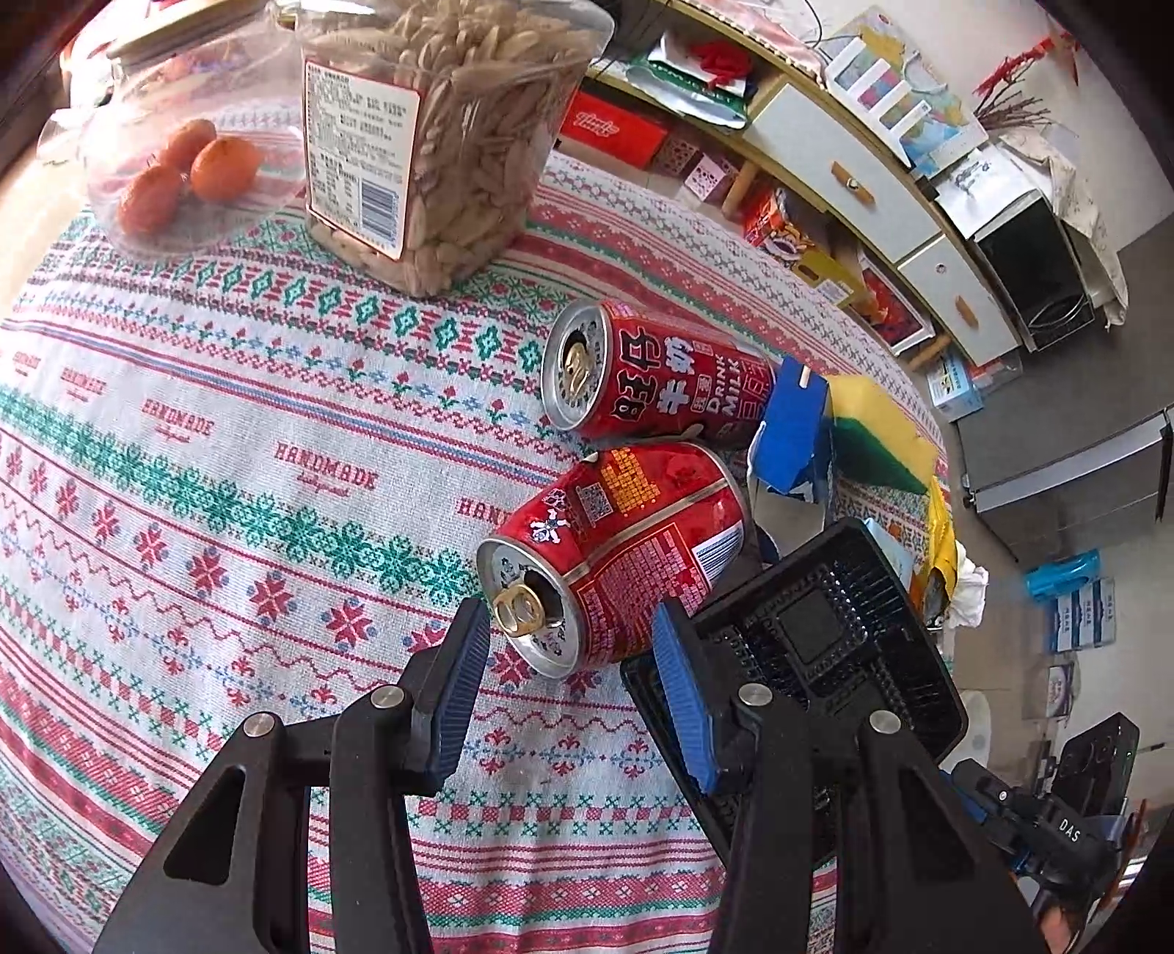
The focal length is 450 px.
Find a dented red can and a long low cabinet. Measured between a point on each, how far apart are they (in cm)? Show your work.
Dented red can: pixel (617, 566), depth ≈ 13.3 cm
Long low cabinet: pixel (866, 184), depth ≈ 61.1 cm
Gap in the image plane ≈ 88.2 cm
Depth gap = 61.1 - 13.3 = 47.8 cm
Straight-line distance = √(gap in the image plane² + depth gap²) = √(88.2² + 47.8²) = 100.3 cm
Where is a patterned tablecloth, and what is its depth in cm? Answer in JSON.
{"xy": [221, 456], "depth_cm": 12.7}
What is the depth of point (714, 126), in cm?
61.5
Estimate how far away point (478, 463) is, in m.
0.162
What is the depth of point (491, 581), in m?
0.143
